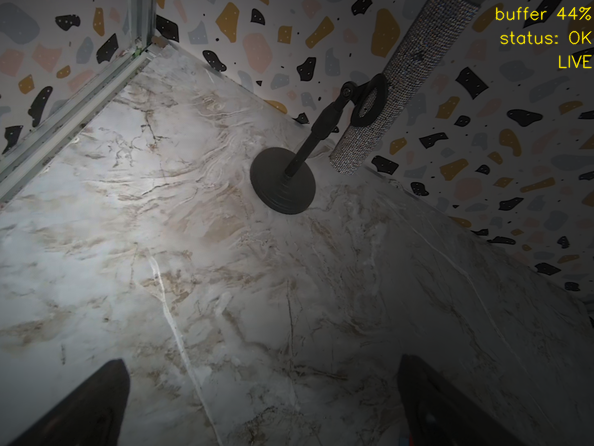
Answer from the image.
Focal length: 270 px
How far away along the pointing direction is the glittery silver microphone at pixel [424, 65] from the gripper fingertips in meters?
0.215 m
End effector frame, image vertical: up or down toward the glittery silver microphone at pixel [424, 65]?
up
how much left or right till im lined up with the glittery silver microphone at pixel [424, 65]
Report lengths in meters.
right: 0.146 m
